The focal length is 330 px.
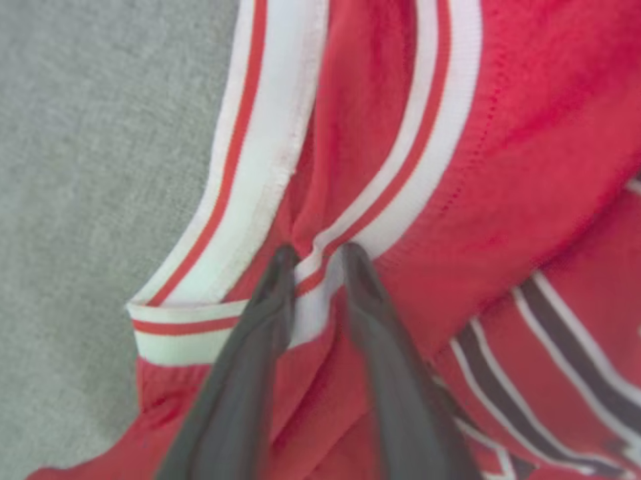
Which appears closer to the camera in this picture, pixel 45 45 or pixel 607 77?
pixel 607 77

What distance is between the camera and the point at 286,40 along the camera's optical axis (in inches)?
3.18

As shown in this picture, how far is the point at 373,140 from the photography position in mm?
84

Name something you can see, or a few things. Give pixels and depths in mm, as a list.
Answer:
- garment [511, 134]: 76 mm

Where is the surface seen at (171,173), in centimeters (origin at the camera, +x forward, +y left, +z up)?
(9.4, 4.2, 1.9)

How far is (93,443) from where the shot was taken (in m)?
0.121

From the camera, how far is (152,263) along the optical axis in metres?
0.101

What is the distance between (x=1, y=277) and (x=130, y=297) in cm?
5.1

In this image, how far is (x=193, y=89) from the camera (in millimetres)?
88

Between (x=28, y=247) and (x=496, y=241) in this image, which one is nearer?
(x=496, y=241)

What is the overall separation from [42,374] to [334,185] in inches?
4.94

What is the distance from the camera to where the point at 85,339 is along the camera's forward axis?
111mm

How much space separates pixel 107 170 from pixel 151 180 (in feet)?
0.048

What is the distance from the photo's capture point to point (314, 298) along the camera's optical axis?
0.300ft

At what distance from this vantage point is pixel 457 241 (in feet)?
0.268

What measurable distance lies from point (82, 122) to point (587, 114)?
0.134 metres

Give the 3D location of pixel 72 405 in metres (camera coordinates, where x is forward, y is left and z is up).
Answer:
(0.119, 0.089, -0.060)
